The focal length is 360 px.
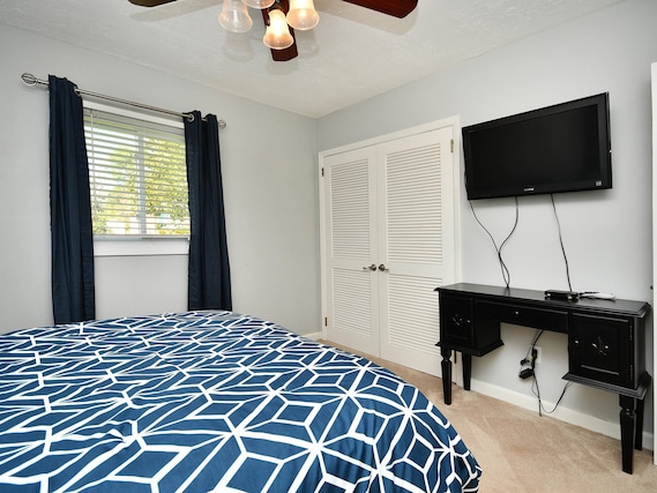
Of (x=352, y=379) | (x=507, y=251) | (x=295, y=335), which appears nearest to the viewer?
(x=352, y=379)

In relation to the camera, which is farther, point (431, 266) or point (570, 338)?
point (431, 266)

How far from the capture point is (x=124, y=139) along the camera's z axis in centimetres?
276

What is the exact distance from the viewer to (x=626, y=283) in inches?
83.3

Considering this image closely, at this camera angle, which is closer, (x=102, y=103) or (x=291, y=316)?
(x=102, y=103)

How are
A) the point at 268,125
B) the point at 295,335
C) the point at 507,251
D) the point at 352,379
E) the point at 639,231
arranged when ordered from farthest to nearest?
the point at 268,125 → the point at 507,251 → the point at 639,231 → the point at 295,335 → the point at 352,379

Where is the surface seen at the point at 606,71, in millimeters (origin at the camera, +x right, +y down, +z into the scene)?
(1687, -1064, 2156)

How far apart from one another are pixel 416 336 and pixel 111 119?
3.04 meters

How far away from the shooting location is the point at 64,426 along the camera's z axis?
89 cm

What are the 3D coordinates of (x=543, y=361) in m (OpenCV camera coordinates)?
(1.48, 0.80, 2.45)

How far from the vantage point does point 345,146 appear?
3751 millimetres

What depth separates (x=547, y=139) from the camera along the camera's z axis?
2300 millimetres

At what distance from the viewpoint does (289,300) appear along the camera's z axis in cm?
389

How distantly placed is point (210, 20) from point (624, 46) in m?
2.50

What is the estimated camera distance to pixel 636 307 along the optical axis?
189 centimetres

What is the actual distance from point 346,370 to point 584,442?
183 cm

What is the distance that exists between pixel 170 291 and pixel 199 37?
1941 mm

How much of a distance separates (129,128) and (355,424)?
281 centimetres

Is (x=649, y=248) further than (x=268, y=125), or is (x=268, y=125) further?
(x=268, y=125)

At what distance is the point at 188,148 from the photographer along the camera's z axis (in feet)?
9.89

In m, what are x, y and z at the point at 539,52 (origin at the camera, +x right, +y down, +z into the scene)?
(1.43, -1.32, 2.41)

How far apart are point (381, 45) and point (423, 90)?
700 mm

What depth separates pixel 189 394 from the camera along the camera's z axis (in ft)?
3.48
